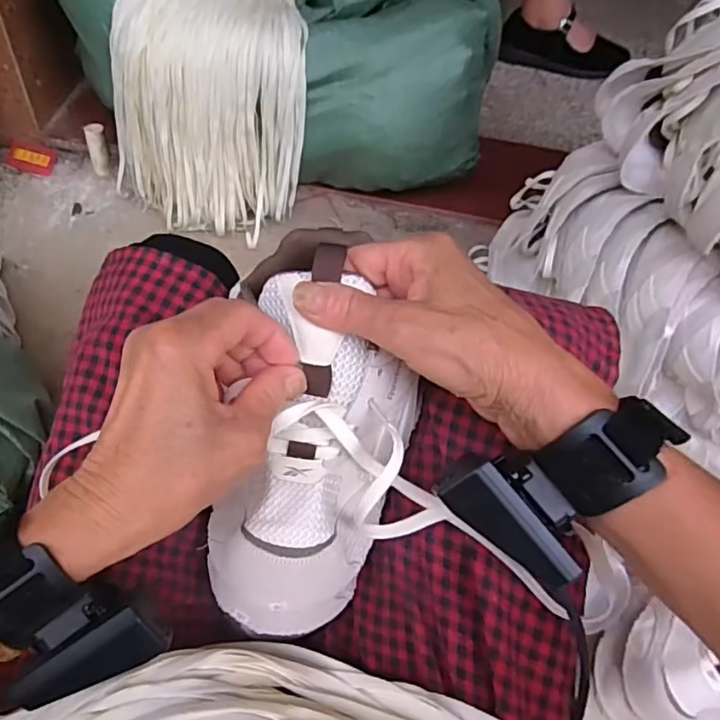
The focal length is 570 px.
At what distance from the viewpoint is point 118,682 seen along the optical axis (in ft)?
0.86

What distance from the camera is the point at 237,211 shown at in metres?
0.88

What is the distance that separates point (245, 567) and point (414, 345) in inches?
5.74

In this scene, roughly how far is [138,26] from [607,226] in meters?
0.62

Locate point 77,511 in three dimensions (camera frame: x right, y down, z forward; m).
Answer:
(-0.116, 0.062, 0.212)

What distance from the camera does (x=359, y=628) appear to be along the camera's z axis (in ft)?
1.08

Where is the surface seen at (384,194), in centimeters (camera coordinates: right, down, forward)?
(2.8, -26.0, 97.6)

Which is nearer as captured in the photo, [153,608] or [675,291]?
[153,608]

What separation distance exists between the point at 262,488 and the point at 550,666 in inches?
7.05

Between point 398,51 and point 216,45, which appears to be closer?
point 216,45

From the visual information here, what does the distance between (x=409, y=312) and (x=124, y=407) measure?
0.439 feet

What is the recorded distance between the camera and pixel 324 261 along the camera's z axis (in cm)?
30.1

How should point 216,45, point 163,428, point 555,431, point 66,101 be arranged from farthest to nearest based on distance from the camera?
point 66,101 > point 216,45 > point 555,431 > point 163,428

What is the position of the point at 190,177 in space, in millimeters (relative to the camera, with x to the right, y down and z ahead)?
(-253, -264, 832)

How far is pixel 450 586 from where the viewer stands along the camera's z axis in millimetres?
315

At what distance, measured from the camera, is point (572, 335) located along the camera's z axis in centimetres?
36.0

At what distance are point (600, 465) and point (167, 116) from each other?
0.74 m

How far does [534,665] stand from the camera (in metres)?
0.31

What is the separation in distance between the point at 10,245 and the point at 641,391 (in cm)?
93.1

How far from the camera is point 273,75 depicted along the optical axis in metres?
0.77

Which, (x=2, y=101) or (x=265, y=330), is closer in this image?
(x=265, y=330)

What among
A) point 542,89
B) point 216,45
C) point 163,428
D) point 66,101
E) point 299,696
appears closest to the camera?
point 163,428

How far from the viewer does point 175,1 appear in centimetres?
73.3
